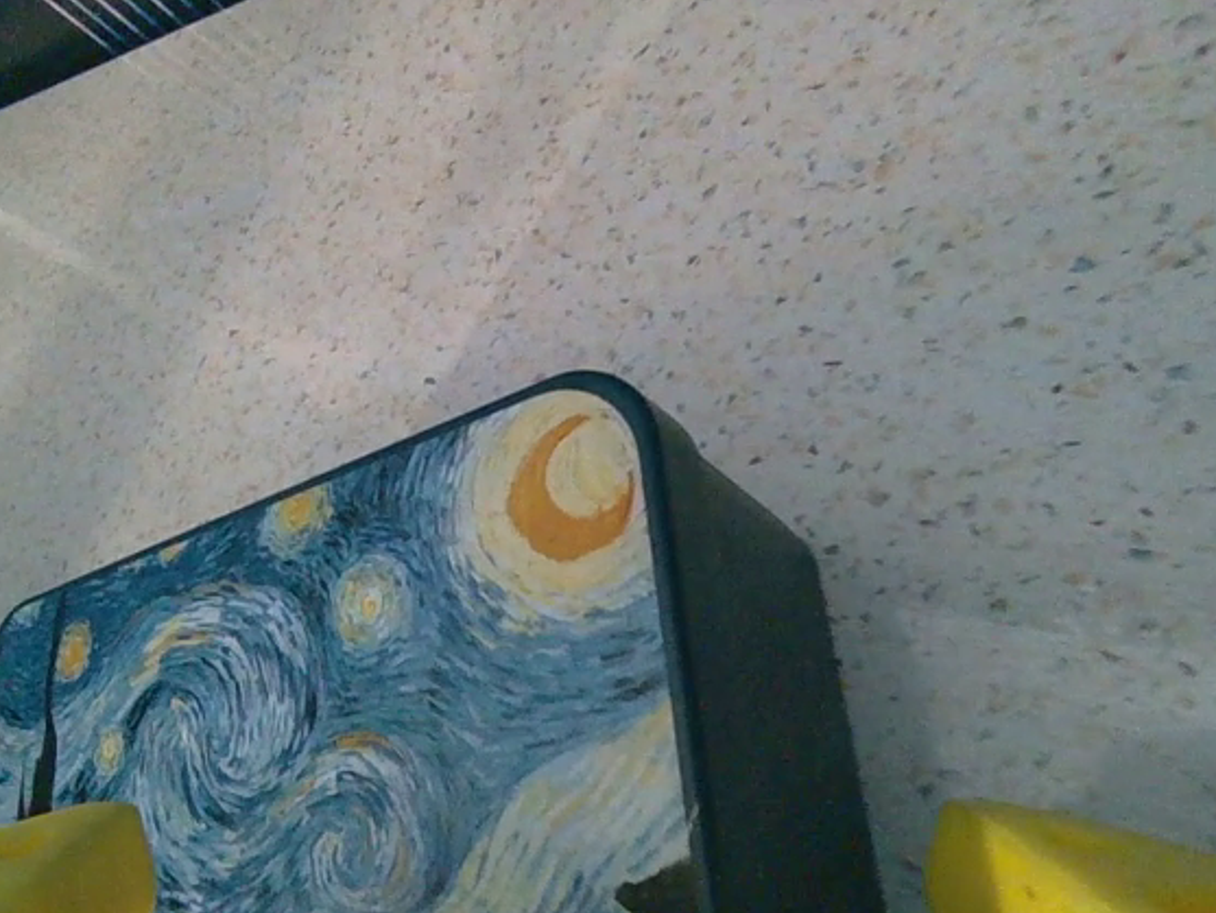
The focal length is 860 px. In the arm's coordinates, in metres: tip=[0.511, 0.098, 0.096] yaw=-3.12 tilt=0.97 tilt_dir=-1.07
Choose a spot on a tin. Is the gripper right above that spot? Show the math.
Tin: at (389, 737)
Going straight down, the gripper lands at: (576, 844)
Offset right in the image ~ -0.030 m
Offset up in the image ~ 0.015 m
Image right, in the arm's axes = (cos(yaw), sin(yaw)) = (cos(-3.12), sin(-3.12)) = (-1.000, -0.022)
Image up, in the arm's axes = (-sin(yaw), cos(yaw)) = (0.022, -1.000)
Move = offset right * image right + offset up * image up = -0.030 * (-1.000, -0.022) + 0.015 * (0.022, -1.000) = (0.030, -0.014) m
Goal = tip + move = (0.511, 0.098) + (0.030, -0.014) = (0.541, 0.084) m
Length of the move = sqrt(0.030**2 + (-0.014)**2) = 0.033 m
Lined up (within 0.02 m)? 0.033 >= 0.02, so no
